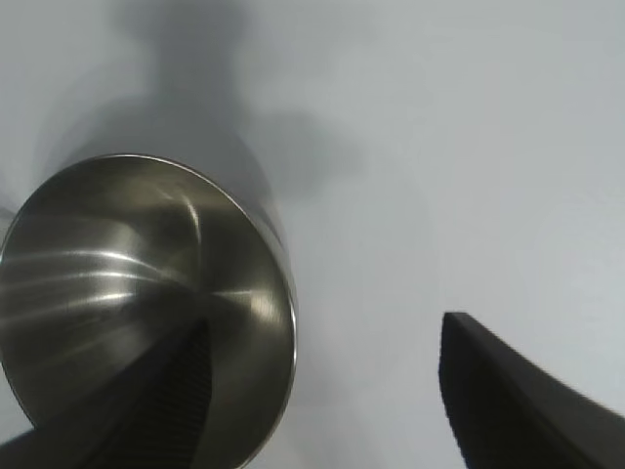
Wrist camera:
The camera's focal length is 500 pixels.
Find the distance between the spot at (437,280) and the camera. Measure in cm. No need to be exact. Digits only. 35
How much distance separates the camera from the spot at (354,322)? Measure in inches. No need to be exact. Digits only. 14
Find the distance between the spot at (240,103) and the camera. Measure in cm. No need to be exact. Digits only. 38
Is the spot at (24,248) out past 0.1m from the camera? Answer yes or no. yes
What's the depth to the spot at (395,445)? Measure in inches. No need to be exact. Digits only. 14
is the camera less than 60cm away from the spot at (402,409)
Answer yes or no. yes
